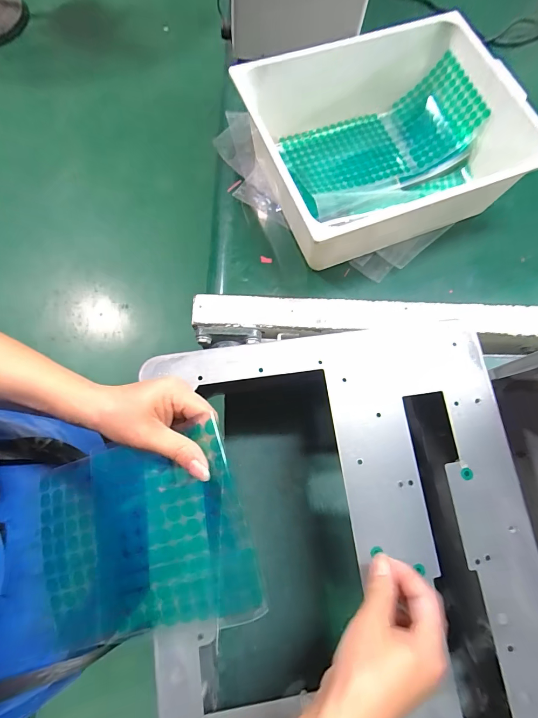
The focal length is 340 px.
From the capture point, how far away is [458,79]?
0.533 metres

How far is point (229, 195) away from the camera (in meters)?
0.547

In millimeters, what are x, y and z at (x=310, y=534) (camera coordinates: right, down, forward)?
(52, 220, 420)

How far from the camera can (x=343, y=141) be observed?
0.566 m

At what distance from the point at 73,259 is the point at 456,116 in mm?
1605

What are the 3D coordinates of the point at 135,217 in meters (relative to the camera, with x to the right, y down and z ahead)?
(-0.596, -0.627, 1.578)

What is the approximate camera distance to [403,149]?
22.33 inches

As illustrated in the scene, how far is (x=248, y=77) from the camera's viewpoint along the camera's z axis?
47.1cm

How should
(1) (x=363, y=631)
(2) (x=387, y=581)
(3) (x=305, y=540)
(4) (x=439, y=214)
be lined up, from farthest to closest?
(4) (x=439, y=214) → (3) (x=305, y=540) → (2) (x=387, y=581) → (1) (x=363, y=631)

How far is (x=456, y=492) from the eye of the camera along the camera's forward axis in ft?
1.032

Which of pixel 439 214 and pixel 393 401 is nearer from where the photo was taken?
pixel 393 401

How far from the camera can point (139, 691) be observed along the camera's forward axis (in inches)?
41.38

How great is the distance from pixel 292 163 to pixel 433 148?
23.1cm

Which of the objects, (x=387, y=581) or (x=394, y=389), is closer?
(x=387, y=581)

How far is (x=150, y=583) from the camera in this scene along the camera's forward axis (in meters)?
0.247

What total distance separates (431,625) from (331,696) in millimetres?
81

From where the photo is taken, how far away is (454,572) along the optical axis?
402 millimetres

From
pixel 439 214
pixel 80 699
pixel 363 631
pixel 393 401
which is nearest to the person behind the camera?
pixel 363 631

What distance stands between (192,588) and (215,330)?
318 millimetres

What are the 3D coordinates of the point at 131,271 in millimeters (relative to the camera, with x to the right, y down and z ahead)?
(-611, -385, 1564)

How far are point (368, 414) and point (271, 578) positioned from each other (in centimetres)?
24.8
